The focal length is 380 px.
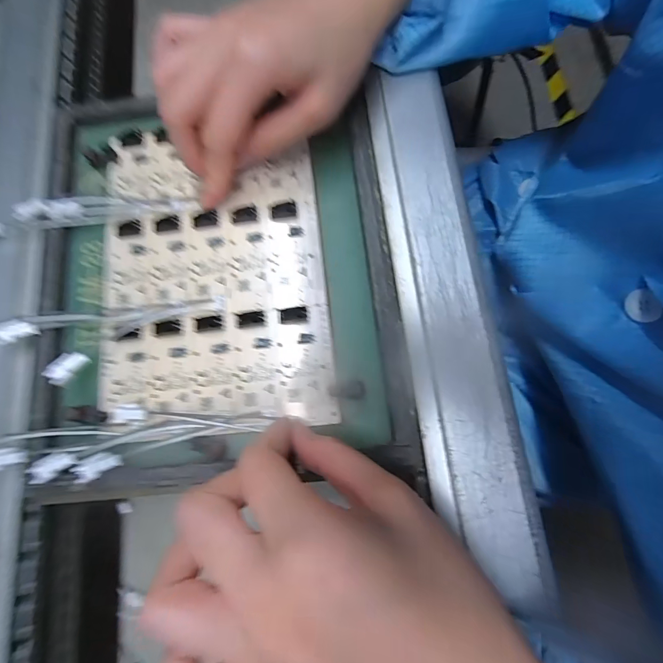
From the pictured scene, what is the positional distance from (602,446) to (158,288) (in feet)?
0.961

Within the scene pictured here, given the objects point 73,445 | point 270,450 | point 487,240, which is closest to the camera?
point 270,450

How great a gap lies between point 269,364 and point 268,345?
0.034 ft

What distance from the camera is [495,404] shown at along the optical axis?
203 mm

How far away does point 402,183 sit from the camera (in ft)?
0.750

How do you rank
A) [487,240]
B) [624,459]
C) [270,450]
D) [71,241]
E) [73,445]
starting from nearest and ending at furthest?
[270,450], [73,445], [71,241], [624,459], [487,240]

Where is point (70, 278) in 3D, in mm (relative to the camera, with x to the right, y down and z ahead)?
(-159, -32, 216)

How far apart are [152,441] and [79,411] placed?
0.147 ft

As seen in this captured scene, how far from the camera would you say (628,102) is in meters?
0.246

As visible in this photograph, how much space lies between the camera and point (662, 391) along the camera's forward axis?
23.5 cm

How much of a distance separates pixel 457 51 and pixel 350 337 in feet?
0.625

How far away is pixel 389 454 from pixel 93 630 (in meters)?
0.263

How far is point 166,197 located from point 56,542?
0.215 meters

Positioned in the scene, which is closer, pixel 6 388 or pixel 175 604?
pixel 175 604

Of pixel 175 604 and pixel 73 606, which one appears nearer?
pixel 175 604

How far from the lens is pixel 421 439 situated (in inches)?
8.09

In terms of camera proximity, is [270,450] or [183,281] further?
[183,281]

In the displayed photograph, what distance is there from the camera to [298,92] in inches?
7.35

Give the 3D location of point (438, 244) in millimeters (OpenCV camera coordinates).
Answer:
(58, -50, 219)

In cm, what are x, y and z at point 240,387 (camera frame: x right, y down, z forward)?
(-5.2, 3.0, 21.1)

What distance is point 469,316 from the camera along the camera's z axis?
21.2cm

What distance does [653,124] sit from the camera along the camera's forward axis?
0.779 ft

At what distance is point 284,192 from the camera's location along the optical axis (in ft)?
0.759
